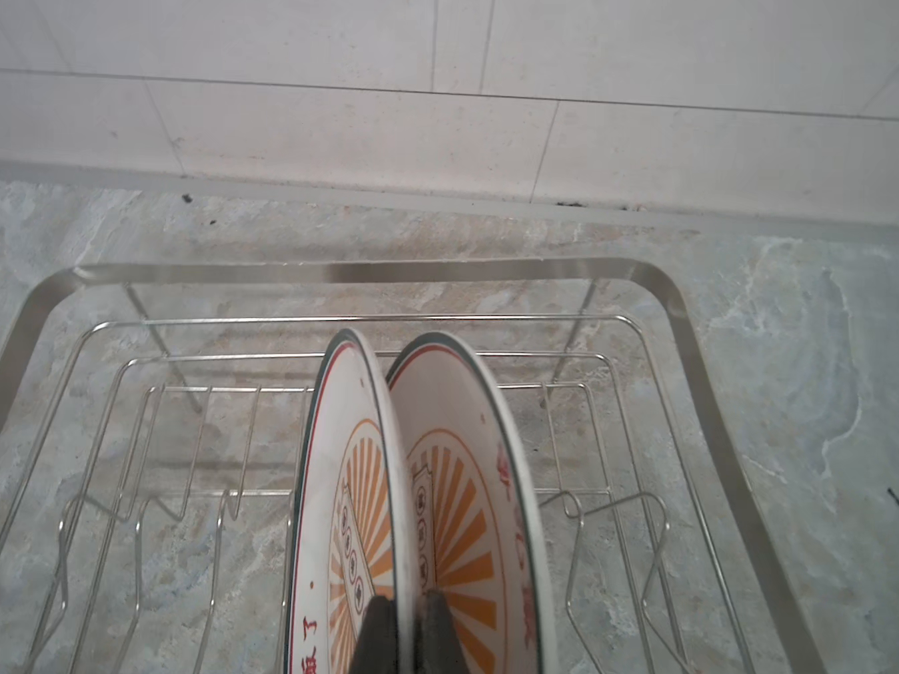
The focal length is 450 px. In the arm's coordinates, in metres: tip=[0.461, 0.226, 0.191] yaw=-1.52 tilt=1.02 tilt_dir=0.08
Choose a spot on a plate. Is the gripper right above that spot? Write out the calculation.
Plate: at (480, 541)
Where the gripper would land: (402, 647)
Offset right in the picture ~ 0.025 m
Offset up in the picture ~ 0.020 m
Picture right, in the arm's axes = (cos(yaw), sin(yaw)) = (cos(-1.52), sin(-1.52)) = (0.051, -0.999)
Picture up, in the arm's axes = (-sin(yaw), cos(yaw)) = (0.999, 0.051)
Move = offset right * picture right + offset up * picture up = 0.025 * (0.051, -0.999) + 0.020 * (0.999, 0.051) = (0.021, -0.024) m
Goal = tip + move = (0.461, 0.226) + (0.021, -0.024) = (0.482, 0.202) m
Distance to move = sqrt(0.021**2 + (-0.024)**2) = 0.032 m
Lined up (within 0.02 m)? 0.032 >= 0.02, so no
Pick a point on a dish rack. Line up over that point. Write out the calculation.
Dish rack: at (90, 582)
Where the gripper would land: (402, 647)
Offset right in the picture ~ -0.180 m
Offset up in the picture ~ 0.031 m
Picture right, in the arm's axes = (cos(yaw), sin(yaw)) = (cos(-1.52), sin(-1.52)) = (0.051, -0.999)
Picture up, in the arm's axes = (-sin(yaw), cos(yaw)) = (0.999, 0.051)
Move = offset right * picture right + offset up * picture up = -0.180 * (0.051, -0.999) + 0.031 * (0.999, 0.051) = (0.022, 0.181) m
Goal = tip + move = (0.461, 0.226) + (0.022, 0.181) = (0.483, 0.407) m
Distance to move = sqrt(0.022**2 + 0.181**2) = 0.182 m
Lined up already (within 0.02 m)? 0.182 >= 0.02, so no
